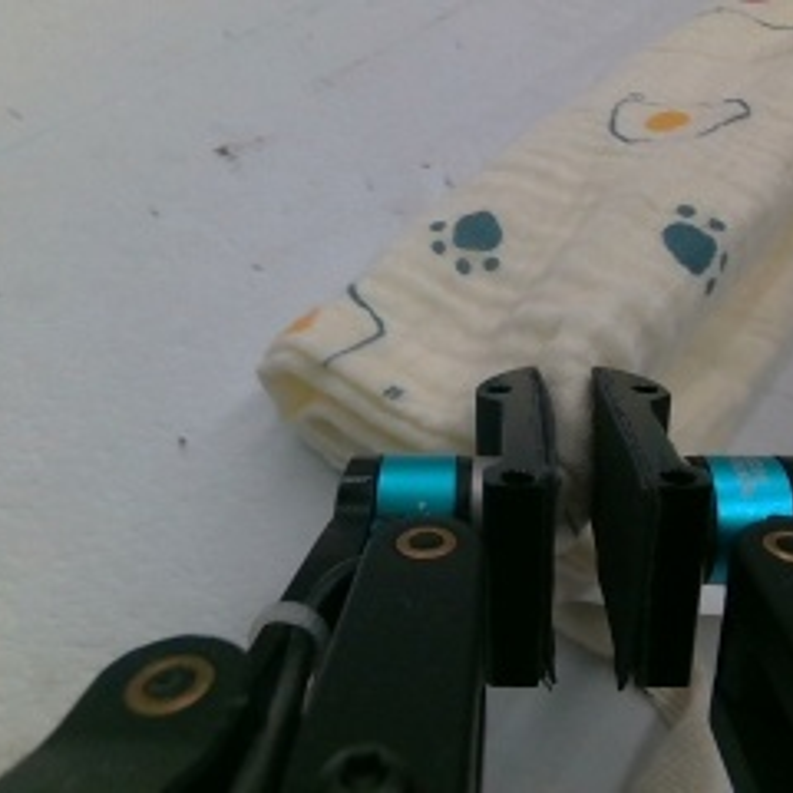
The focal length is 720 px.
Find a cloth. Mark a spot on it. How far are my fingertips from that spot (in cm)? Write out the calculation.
Where the fingertips would meet: pixel (557, 444), depth: about 11.4 cm
Cloth: pixel (632, 249), depth: about 13.2 cm
Forward = object depth - fingertip depth = 13.2 - 11.4 = 1.8 cm
Right of the fingertips: about 1.6 cm
Down from the fingertips: about -3.5 cm
Distance = sqrt(forward^2 + right^2 + down^2) = sqrt(1.8^2 + 1.6^2 + (-3.5)^2) = 4.2 cm
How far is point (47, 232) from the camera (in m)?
0.166
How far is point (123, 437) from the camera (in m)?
0.137
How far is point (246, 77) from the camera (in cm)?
20.8
